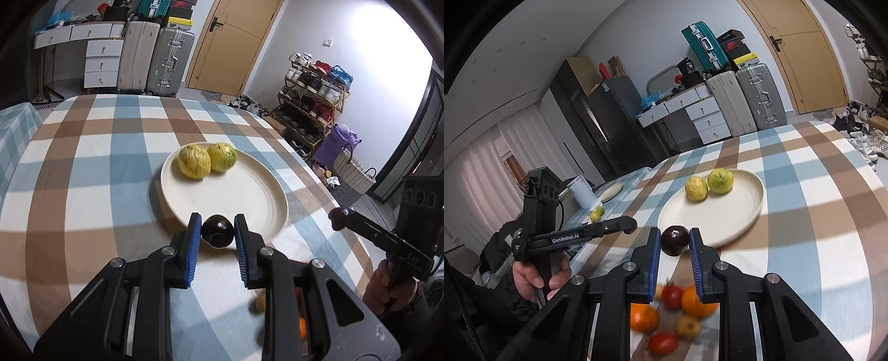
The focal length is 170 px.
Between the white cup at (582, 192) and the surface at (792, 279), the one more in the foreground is the surface at (792, 279).
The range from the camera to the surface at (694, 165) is 53.2 cm.
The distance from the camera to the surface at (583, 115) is 232.1 cm.
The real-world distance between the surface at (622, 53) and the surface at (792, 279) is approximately 295.7 cm.
